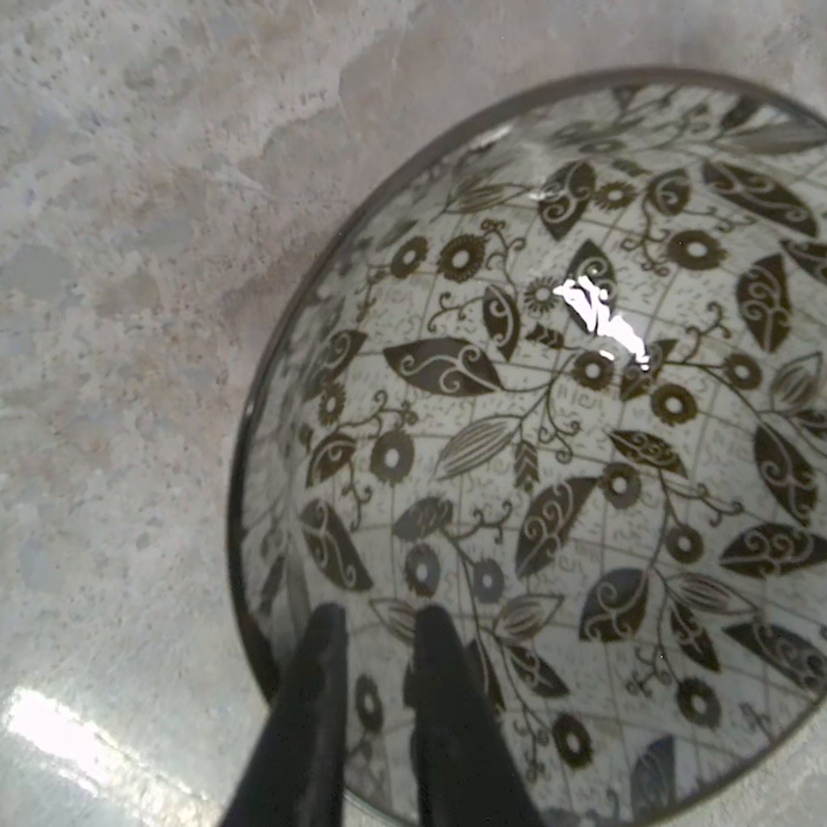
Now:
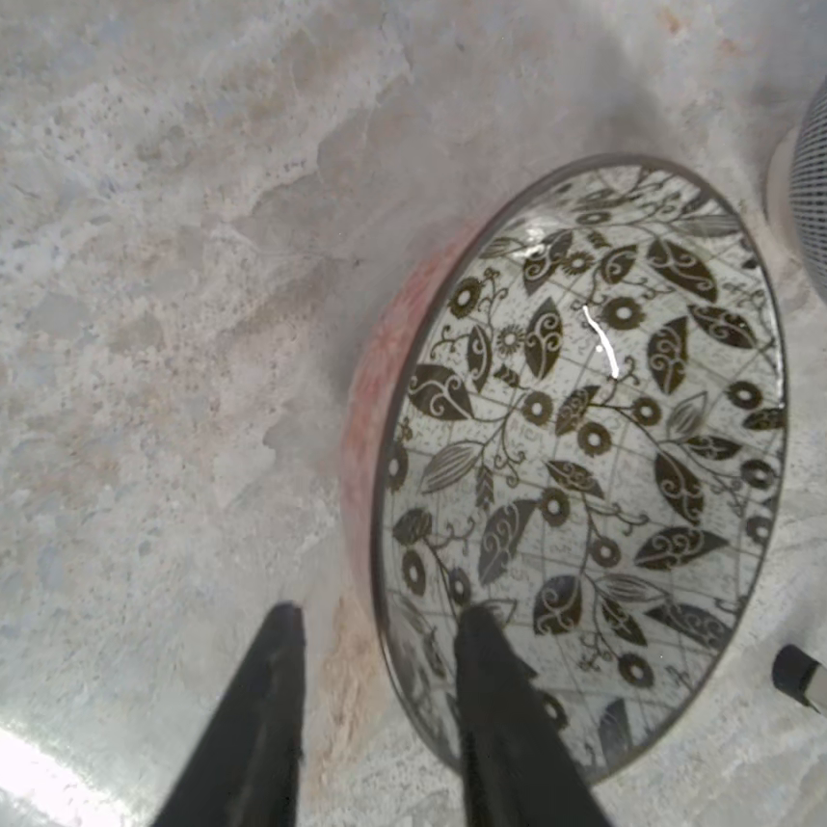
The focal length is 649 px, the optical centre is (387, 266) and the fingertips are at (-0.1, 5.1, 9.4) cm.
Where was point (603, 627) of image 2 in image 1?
[668, 640]
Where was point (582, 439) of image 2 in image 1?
[658, 404]
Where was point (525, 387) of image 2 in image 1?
[573, 347]
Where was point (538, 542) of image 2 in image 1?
[597, 526]
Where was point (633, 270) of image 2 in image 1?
[694, 198]
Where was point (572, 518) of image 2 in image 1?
[643, 499]
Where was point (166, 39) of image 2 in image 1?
out of view
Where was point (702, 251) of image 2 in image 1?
[777, 171]
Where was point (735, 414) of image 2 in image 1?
out of view
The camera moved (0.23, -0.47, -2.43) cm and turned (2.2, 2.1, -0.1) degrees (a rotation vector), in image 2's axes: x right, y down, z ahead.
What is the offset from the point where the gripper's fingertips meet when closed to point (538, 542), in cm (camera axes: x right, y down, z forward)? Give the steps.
Same point in image 1: (597, 526)
Lens distortion: small
Without the rotation = (597, 526) rotated by (-2.2, -2.1, 0.1) degrees = (574, 553)
Shift in x = 574 − 538 = 36 px
Pixels from centre = 574 − 387 = 187 px
Depth = (focal length × move right − pixels from centre × move ahead) ÷ shift = (649 × 0.23 − 187 × (-2.43)) ÷ 36 = (149.27 − (-454.41)) ÷ 36 = 603.68 ÷ 36 = 16.8 cm
Right of the camera ≈ 3.9 cm
Down from the camera ≈ 6.7 cm
Offset = (right, down, depth) − fingertips = (3.9, 6.7, 16.8) − (-0.1, 5.1, 9.4) = (4.0, 1.6, 7.4) cm
Would closing now pinch that exact spot? no
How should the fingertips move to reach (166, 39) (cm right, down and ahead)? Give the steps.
Same point in image 1: out of view, so can't triangulate
Depth by eye ≈ 14.9 cm
Right of the camera ≈ -5.1 cm
Down from the camera ≈ -4.9 cm
Offset = (right, down, depth) − fingertips = (-5.1, -4.9, 14.9) − (-0.1, 5.1, 9.4) = (-5.0, -10.0, 5.5) cm
Would closing now pinch that exact spot? no
